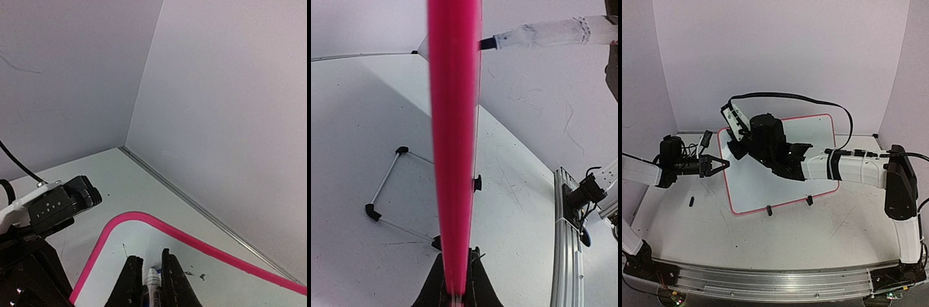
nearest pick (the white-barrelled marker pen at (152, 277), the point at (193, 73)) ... the white-barrelled marker pen at (152, 277)
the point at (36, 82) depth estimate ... 42cm
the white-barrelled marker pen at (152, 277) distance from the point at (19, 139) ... 50cm
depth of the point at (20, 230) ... 16cm
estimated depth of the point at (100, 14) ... 43cm
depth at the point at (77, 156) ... 63cm
